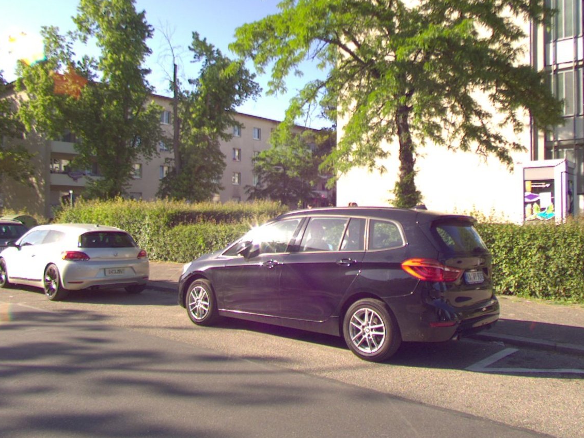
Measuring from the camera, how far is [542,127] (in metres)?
15.4

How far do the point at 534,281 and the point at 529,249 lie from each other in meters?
0.55

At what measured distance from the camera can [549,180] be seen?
11.1 metres

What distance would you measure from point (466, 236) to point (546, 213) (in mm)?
5268

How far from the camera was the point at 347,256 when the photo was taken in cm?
580

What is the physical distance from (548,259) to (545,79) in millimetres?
6565

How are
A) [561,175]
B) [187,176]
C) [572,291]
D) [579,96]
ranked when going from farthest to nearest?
[187,176], [579,96], [561,175], [572,291]

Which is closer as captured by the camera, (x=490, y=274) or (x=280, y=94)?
(x=490, y=274)

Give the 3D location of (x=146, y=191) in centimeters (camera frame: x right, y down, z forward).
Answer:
(-1431, -260, 5081)

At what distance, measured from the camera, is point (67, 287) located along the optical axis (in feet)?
29.7

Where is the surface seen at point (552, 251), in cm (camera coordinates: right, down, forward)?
(441, 54, 869)

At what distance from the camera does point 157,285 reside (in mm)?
11249

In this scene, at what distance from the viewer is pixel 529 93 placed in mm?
14663

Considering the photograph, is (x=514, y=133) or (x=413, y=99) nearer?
(x=413, y=99)

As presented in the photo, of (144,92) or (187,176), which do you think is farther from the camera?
(144,92)

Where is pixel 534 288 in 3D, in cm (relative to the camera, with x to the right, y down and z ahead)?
(421, 117, 894)

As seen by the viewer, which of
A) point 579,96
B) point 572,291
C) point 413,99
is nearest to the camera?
point 572,291

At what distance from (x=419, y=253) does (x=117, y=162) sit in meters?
36.9

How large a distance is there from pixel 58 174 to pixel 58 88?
36.1 feet

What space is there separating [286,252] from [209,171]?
3270 centimetres

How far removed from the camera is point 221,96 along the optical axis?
35292mm

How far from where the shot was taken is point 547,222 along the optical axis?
924cm

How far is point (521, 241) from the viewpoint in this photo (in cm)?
900
